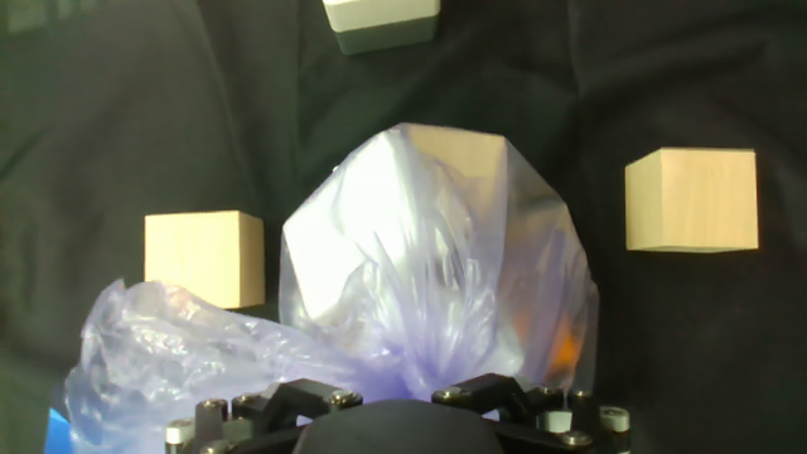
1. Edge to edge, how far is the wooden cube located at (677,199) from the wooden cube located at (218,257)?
around 251 millimeters
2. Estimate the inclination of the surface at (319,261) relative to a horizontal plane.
around 53 degrees
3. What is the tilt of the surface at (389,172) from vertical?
around 55 degrees
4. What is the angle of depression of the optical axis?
around 85 degrees
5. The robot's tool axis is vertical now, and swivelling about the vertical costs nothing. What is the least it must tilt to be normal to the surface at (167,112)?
around 0 degrees
